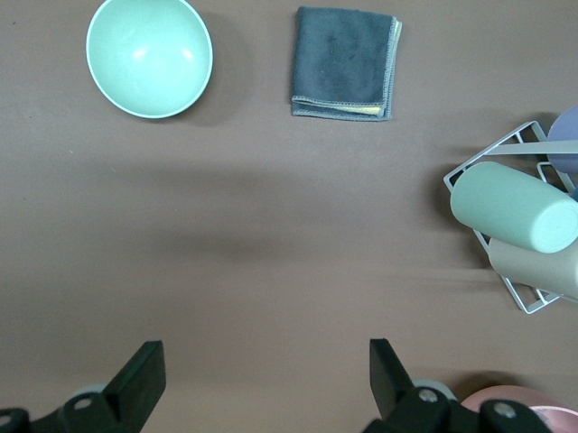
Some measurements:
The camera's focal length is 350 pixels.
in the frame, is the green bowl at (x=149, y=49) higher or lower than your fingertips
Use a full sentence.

In the frame, the green bowl at (x=149, y=49) appears higher than the fingertips.

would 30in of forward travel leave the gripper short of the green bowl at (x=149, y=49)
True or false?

false

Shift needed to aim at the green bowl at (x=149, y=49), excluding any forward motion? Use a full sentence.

Aligning the claw with the green bowl at (x=149, y=49) in the gripper frame takes 6in left and 9in up.

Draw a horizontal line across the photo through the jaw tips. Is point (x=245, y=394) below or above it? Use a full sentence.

Point (x=245, y=394) appears below the jaw tips in the photo.

